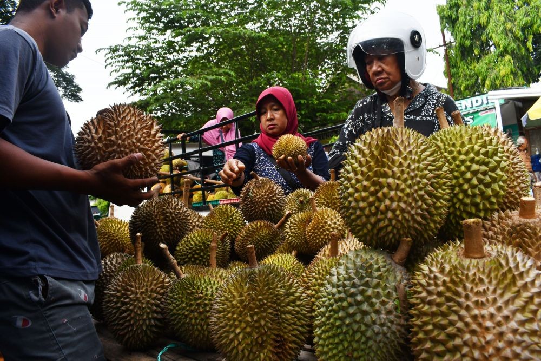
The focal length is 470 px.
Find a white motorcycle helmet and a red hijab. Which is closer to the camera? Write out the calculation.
White motorcycle helmet: pixel (388, 43), depth ≈ 154.5 cm
Red hijab: pixel (291, 119), depth ≈ 219.9 cm
Compare the depths: 154.5 < 219.9
Closer: white motorcycle helmet
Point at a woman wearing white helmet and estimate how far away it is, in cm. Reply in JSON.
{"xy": [390, 79], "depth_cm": 158.4}
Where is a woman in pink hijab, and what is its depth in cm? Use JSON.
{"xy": [262, 148], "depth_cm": 216.7}
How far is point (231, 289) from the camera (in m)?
1.021
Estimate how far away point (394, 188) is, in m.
0.915
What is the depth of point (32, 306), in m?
1.062
